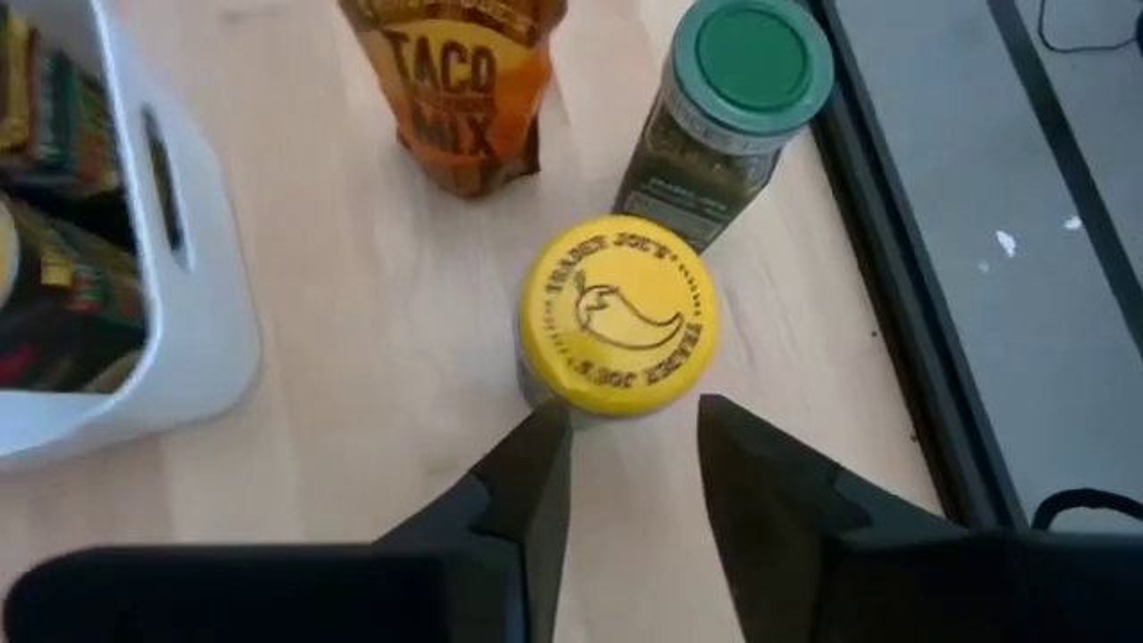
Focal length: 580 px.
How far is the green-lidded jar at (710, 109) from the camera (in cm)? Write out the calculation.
True size: about 3.7 cm
Endpoints: (659, 85), (783, 144)
Size in pixels = sqrt((783 - 659)^2 + (144 - 85)^2) = 137 px
Distance from the camera = focal length * true size / size in pixels = 580 * 3.7 / 137 = 15.7 cm
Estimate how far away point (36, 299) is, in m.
0.135
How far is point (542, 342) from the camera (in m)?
0.128
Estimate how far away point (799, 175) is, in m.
0.265
